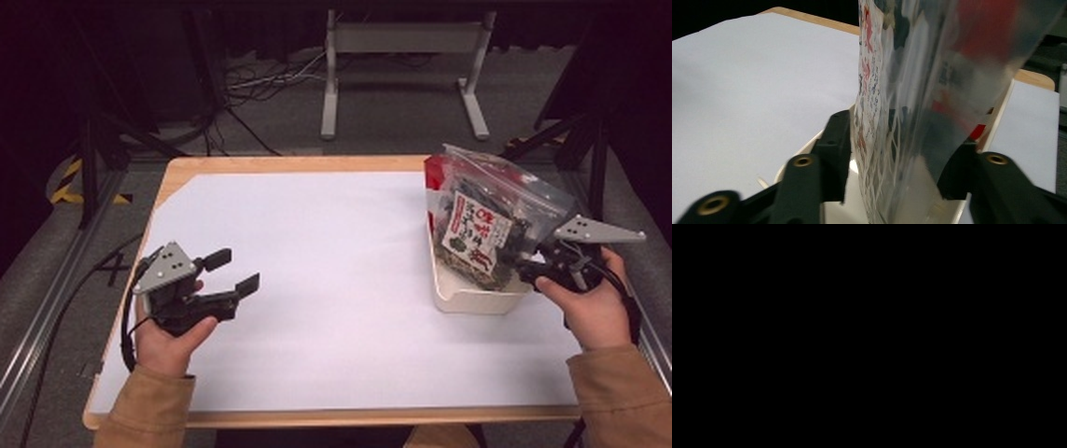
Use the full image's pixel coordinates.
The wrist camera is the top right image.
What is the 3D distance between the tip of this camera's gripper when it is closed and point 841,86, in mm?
255

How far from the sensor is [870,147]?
0.090m

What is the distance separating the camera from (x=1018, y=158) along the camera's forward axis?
0.827ft

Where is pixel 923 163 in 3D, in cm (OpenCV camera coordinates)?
(1.9, 1.8, 6.9)

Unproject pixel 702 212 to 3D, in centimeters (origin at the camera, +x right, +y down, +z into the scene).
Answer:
(-4.2, 2.5, 5.1)

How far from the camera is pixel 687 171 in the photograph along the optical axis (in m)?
0.249

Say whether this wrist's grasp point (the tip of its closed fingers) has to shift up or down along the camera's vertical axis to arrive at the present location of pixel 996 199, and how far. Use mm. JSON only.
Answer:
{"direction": "down", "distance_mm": 17}

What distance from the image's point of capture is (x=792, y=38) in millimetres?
480

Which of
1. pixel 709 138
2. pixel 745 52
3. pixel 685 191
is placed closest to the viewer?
pixel 685 191

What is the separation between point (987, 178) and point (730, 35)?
620mm

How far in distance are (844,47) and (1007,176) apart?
1.411ft

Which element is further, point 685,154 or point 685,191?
point 685,154

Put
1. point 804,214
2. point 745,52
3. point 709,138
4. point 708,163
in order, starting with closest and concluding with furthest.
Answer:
1. point 804,214
2. point 708,163
3. point 709,138
4. point 745,52

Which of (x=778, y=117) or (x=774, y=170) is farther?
(x=778, y=117)

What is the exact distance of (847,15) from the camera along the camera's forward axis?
5.373 ft

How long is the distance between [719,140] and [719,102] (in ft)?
0.283

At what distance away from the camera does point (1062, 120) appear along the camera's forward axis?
1.145m

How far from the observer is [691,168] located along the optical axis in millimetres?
252

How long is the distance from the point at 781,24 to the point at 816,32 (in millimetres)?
119

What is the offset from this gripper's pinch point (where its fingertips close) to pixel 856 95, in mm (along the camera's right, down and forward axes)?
(-31, -33, 223)

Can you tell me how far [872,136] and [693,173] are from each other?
278mm

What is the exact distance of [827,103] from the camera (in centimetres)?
32.6

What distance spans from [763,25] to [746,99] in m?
0.298

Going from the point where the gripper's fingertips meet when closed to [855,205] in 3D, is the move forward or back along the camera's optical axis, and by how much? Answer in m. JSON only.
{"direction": "forward", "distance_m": 0.098}

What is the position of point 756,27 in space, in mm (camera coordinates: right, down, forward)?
(-296, -221, 527)

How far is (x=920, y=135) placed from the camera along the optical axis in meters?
0.062

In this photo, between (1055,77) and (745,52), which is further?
(1055,77)
